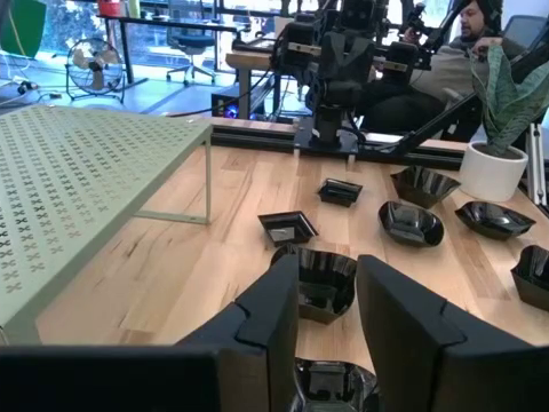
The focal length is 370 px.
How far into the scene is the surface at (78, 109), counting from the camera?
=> 0.450 m
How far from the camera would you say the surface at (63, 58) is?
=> 4.171 m
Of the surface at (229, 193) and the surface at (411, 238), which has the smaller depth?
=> the surface at (411, 238)
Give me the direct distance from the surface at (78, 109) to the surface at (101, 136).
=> 0.105 m
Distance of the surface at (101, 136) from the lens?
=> 0.376 m
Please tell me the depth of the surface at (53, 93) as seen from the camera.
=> 3.830 m
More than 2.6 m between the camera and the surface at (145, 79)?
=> yes
